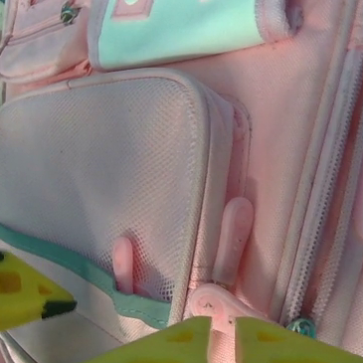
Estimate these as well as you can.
The surface at (158, 340) or the surface at (40, 199): which one is farther away from the camera?
the surface at (40, 199)
Would you say the surface at (113, 299) lies more than 10 in from where the camera is? Write 1 for yes and 0 for no.
0
how far apart the surface at (68, 177) and the surface at (40, 199)
Use inches.
1.2 in
how far apart the surface at (199, 277) and the surface at (158, 340)
Use inches.
2.2 in
Find the depth of the surface at (68, 177). Use inches.
7.8 in
does the surface at (107, 213) exceed 15 in in distance from the camera
Write 1 for yes and 0 for no.
0
Guess how far the surface at (226, 219) is from the lens. Use inches.
5.3 in
Depth to the surface at (199, 277), please. Use inches.
5.2 in
